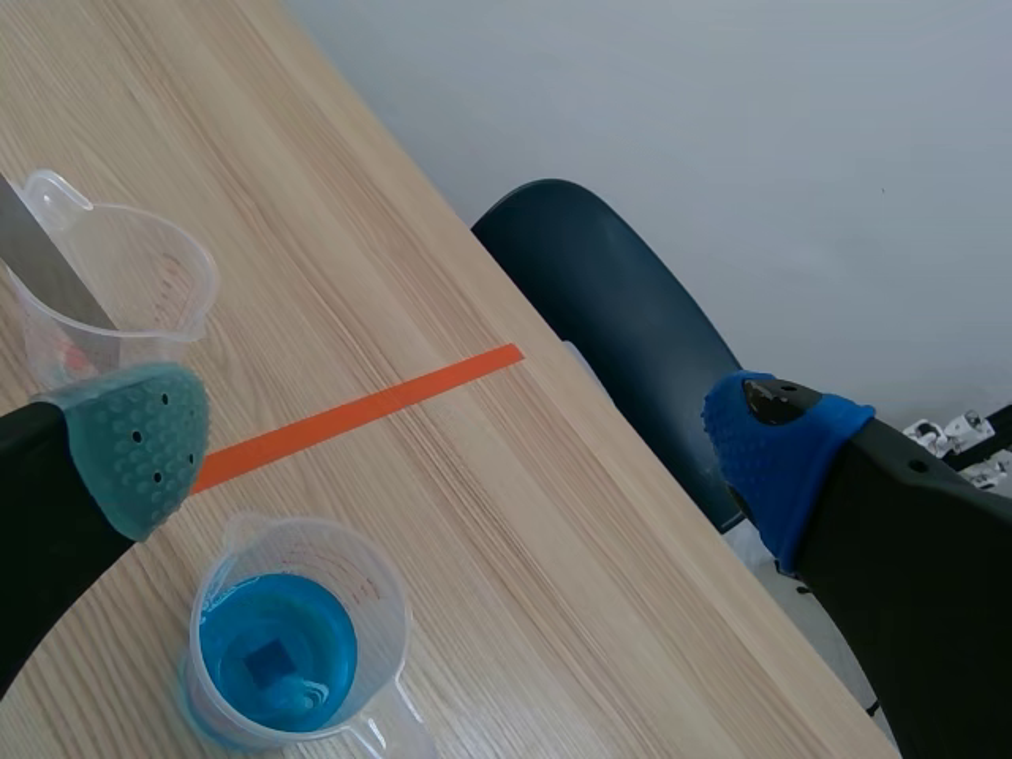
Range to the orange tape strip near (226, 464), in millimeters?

Around 376 mm.

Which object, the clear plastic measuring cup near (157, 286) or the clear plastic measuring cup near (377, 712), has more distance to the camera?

The clear plastic measuring cup near (157, 286).

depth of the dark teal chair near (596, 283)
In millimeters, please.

Around 691 mm.

